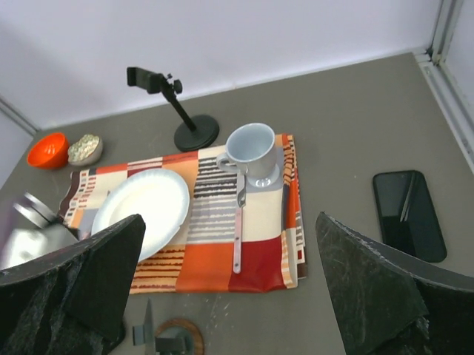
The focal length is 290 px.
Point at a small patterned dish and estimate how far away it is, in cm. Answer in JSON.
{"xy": [84, 151], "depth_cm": 73.8}
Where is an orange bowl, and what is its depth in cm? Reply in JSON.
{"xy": [48, 154], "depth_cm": 78.5}
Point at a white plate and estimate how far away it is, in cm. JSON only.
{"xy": [155, 194], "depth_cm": 59.6}
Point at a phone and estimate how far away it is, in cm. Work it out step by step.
Position in the image: (410, 228)
Endpoints: (380, 225), (434, 211)
Apparent span = sqrt((434 - 380)^2 + (225 - 211)^2) = 56 px
Actual span ≈ 7.9 cm
Distance from the camera = focal length * actual span / apparent span = 290 * 7.9 / 56 = 40.9 cm
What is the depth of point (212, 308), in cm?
44.8
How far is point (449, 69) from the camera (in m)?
0.623
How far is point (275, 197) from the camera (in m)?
0.522
